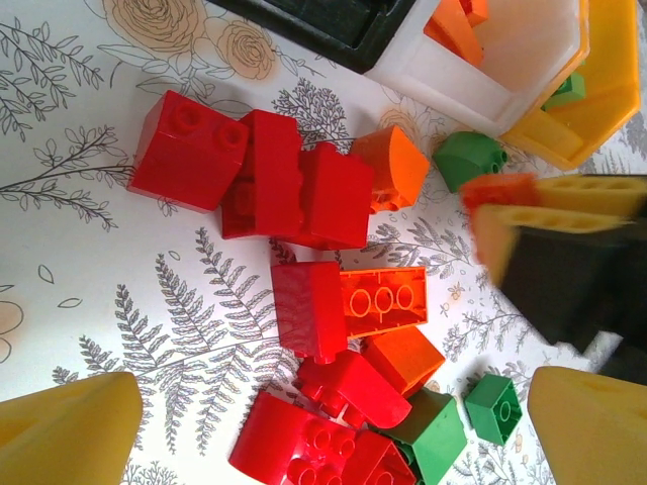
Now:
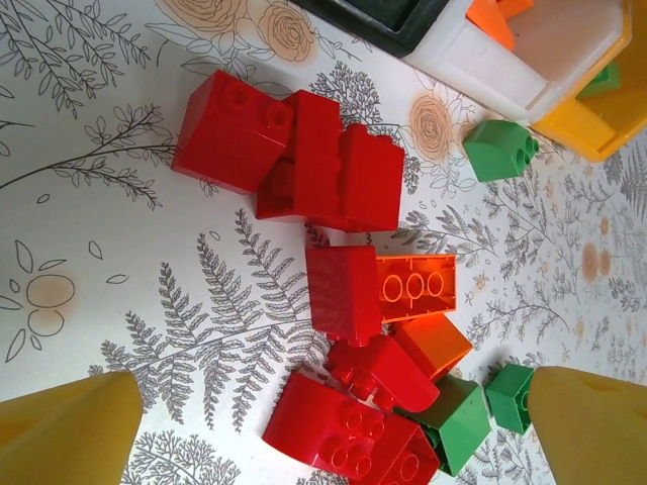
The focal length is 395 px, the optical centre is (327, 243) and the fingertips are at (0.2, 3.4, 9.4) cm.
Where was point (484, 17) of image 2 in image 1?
[443, 33]
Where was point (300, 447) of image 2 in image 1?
[268, 469]
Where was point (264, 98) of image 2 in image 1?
[219, 117]
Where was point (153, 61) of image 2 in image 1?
[106, 82]
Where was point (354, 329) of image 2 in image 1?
[318, 346]
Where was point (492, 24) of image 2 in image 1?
[453, 39]
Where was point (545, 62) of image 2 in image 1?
[509, 75]
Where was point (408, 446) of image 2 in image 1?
[382, 463]
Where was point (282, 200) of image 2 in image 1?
[244, 219]
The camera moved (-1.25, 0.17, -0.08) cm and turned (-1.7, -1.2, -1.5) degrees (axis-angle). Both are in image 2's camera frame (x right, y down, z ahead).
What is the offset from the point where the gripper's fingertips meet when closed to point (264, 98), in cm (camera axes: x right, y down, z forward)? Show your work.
In image 1: (219, 117)
Lens distortion: small
Without the rotation = (219, 117) rotated by (1.7, 1.2, 1.5) degrees = (230, 102)
Shift in x = 230 - 264 = -34 px
Pixels from centre = 230 - 327 = -97 px
Depth = (focal length * move right - pixels from centre * move ahead) / shift = (395 * (-1.25) - (-97) * (-0.08)) / (-34) = (-493.75 - 7.76) / (-34) = -501.51 / (-34) = 14.8 cm
Right of the camera = (x - centre x) * depth / focal length = (264 - 327) * 14.8 / 395 = -2.4 cm
Down from the camera = (y - centre y) * depth / focal length = (98 - 243) * 14.8 / 395 = -5.4 cm
Offset = (right, down, depth) - fingertips = (-2.4, -5.4, 14.8) - (0.2, 3.4, 9.4) = (-2.6, -8.8, 5.4) cm
Would closing now pinch that exact spot? no
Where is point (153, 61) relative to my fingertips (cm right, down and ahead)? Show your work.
In image 1: (106, 82)
Lens distortion: small
Without the rotation = (106, 82) rotated by (1.7, 1.2, 1.5) degrees = (118, 64)
Shift in x = 118 - 153 = -35 px
Pixels from centre = 118 - 327 = -209 px
Depth = (focal length * move right - pixels from centre * move ahead) / shift = (395 * (-1.25) - (-209) * (-0.08)) / (-35) = (-493.75 - 16.72) / (-35) = -510.47 / (-35) = 14.6 cm
Right of the camera = (x - centre x) * depth / focal length = (153 - 327) * 14.6 / 395 = -6.4 cm
Down from the camera = (y - centre y) * depth / focal length = (61 - 243) * 14.6 / 395 = -6.7 cm
Offset = (right, down, depth) - fingertips = (-6.4, -6.7, 14.6) - (0.2, 3.4, 9.4) = (-6.6, -10.1, 5.2) cm
Would closing now pinch that exact spot? no
